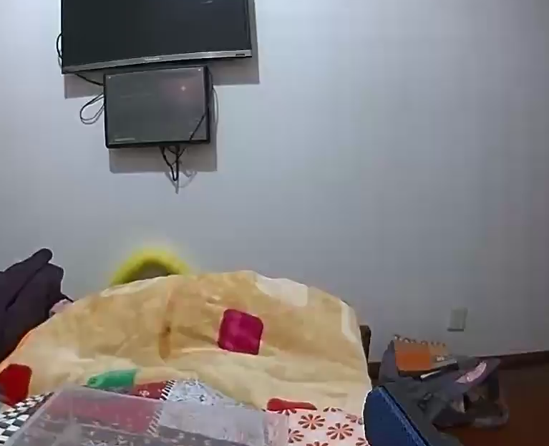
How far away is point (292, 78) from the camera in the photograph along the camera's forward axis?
162.6cm

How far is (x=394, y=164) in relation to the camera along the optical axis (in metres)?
1.689

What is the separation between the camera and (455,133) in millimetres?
1679

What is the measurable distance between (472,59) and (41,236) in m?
1.963

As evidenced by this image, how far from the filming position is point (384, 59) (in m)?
1.627

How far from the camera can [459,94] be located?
65.19 inches

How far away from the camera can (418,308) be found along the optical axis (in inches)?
70.16

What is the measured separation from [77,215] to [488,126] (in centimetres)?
174.2

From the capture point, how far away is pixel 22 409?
555 mm

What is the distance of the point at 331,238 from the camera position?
67.80 inches

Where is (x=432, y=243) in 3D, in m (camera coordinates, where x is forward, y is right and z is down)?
(1.742, 0.655, 0.072)

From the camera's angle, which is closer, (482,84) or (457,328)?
(482,84)

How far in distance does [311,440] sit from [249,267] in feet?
3.782

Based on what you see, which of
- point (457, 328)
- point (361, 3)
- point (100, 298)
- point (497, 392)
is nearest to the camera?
point (100, 298)

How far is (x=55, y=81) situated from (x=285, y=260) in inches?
46.48

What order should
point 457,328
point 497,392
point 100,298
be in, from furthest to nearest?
point 457,328 → point 497,392 → point 100,298

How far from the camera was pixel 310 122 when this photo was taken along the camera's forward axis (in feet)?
5.420

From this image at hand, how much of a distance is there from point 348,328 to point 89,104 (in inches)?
51.48

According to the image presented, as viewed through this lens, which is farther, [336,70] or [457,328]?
[457,328]

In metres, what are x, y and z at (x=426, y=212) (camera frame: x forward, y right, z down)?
(1.722, 0.618, -0.052)

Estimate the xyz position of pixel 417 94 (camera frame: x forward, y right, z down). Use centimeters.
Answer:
(165.1, 58.4, -50.6)

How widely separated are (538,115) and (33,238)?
2271mm
